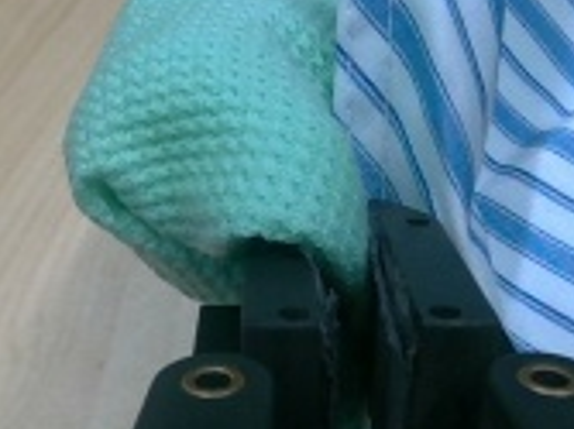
Prompt: How far away from the viewer does the surface at (462, 348) sit, in centimetres?
Response: 7.7 cm

Prompt: How far away from the viewer does the striped cloth @ (565, 108) sit, in centimetres?
Response: 13.6 cm

Prompt: How far away from the viewer does the surface at (73, 296) sit, in centimetres?
Response: 20.1 cm

Prompt: How far away from the viewer does the surface at (527, 156) sit, in centimetres?
Response: 13.0 cm

Prompt: How far away from the viewer does the surface at (317, 12) sit, in centimetres?
Response: 10.8 cm

Prompt: How far away from the viewer does the surface at (132, 310) sit, in centimetres?
Response: 19.7 cm

Prompt: How far away does the surface at (29, 36) sit from the point where this was shot, in centimetres?
Response: 25.3 cm

Prompt: Report the depth value at the surface at (36, 53). [centimetres]
Response: 24.8 cm

